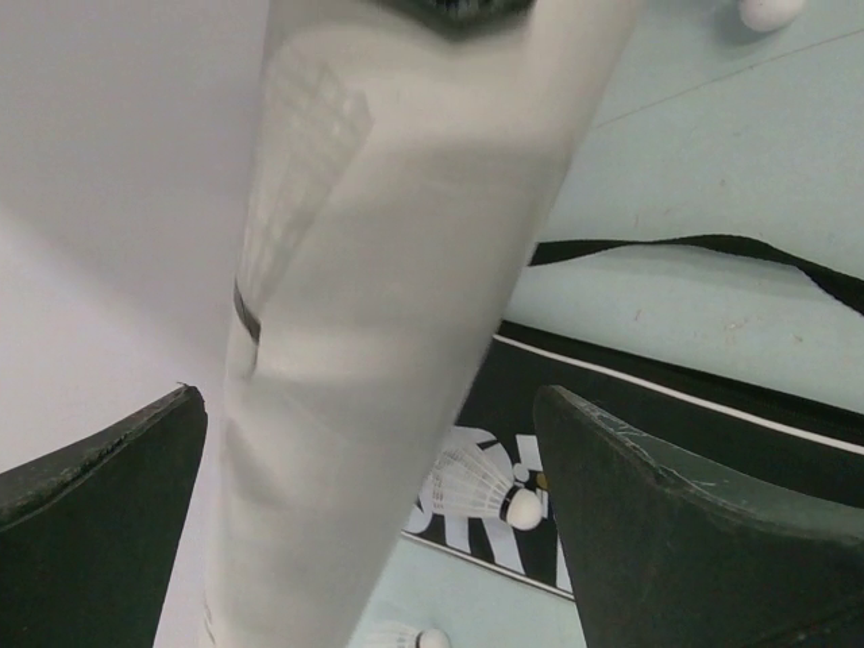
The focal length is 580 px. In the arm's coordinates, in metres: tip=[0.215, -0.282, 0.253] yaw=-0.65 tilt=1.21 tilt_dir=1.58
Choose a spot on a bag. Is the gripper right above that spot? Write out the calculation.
Bag: at (847, 462)
Going straight down, the gripper lands at: (363, 394)
Gap right in the image ≈ 0.027 m
Gap up in the image ≈ -0.047 m
Image right, in the arm's axes = (cos(yaw), sin(yaw)) = (cos(-0.65), sin(-0.65)) = (0.796, -0.605)
Image up, in the arm's axes = (-sin(yaw), cos(yaw)) = (0.605, 0.796)
Move = gap right * image right + gap up * image up = 0.027 * (0.796, -0.605) + (-0.047) * (0.605, 0.796) = (-0.007, -0.054) m
Goal = tip + move = (0.215, -0.282) + (-0.007, -0.054) = (0.208, -0.336) m
Length of the move = sqrt((-0.007)^2 + (-0.054)^2) = 0.054 m
Lined up (within 0.02 m)? 0.054 >= 0.02, so no
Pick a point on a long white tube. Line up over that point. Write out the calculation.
Long white tube: at (425, 122)
Going straight down, the gripper lands at: (363, 394)
Gap right in the image ≈ 0.051 m
Gap up in the image ≈ 0.054 m
Image right, in the arm's axes = (cos(yaw), sin(yaw)) = (cos(-0.65), sin(-0.65)) = (0.796, -0.605)
Image up, in the arm's axes = (-sin(yaw), cos(yaw)) = (0.605, 0.796)
Move = gap right * image right + gap up * image up = 0.051 * (0.796, -0.605) + 0.054 * (0.605, 0.796) = (0.073, 0.012) m
Goal = tip + move = (0.215, -0.282) + (0.073, 0.012) = (0.288, -0.270) m
Length of the move = sqrt(0.073^2 + 0.012^2) = 0.074 m
Lined up to begin with (within 0.02 m)? 0.074 >= 0.02, so no
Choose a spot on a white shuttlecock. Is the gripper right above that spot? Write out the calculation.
White shuttlecock: at (474, 489)
Going straight down, the gripper lands at: (363, 394)
Gap right in the image ≈ -0.208 m, after correcting for the viewing angle (in raw pixels, the point is right of the landing spot)
Gap up in the image ≈ -0.125 m
Image right, in the arm's axes = (cos(yaw), sin(yaw)) = (cos(-0.65), sin(-0.65)) = (0.796, -0.605)
Image up, in the arm's axes = (-sin(yaw), cos(yaw)) = (0.605, 0.796)
Move = gap right * image right + gap up * image up = -0.208 * (0.796, -0.605) + (-0.125) * (0.605, 0.796) = (-0.241, 0.026) m
Goal = tip + move = (0.215, -0.282) + (-0.241, 0.026) = (-0.026, -0.256) m
Length of the move = sqrt((-0.241)^2 + 0.026^2) = 0.242 m
Lined up (within 0.02 m)? 0.242 >= 0.02, so no
